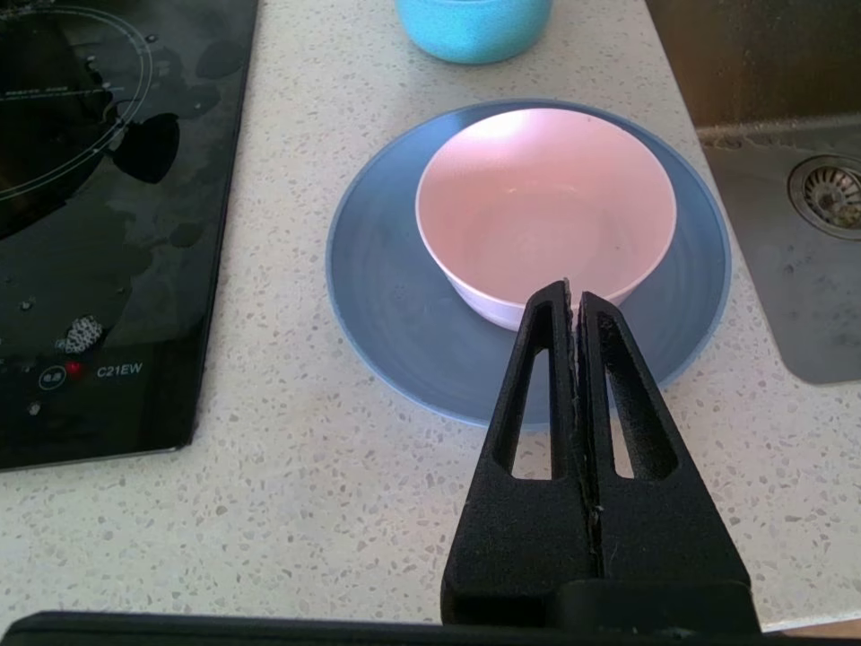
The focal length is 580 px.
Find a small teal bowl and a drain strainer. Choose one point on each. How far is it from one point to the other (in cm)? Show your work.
Small teal bowl: pixel (475, 32), depth ≈ 34.4 cm
Drain strainer: pixel (842, 194), depth ≈ 60.0 cm
Offset in the image plane ≈ 36.7 cm
Depth offset = 60.0 - 34.4 = 25.6 cm
Straight-line distance = sqrt(offset in the image plane^2 + depth offset^2) = sqrt(36.7^2 + 25.6^2) = 44.7 cm
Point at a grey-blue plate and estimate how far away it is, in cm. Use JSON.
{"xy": [427, 344], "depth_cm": 26.0}
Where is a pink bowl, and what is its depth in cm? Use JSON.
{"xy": [547, 203], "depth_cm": 30.6}
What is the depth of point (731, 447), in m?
0.27
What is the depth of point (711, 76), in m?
0.56
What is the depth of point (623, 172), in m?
0.28
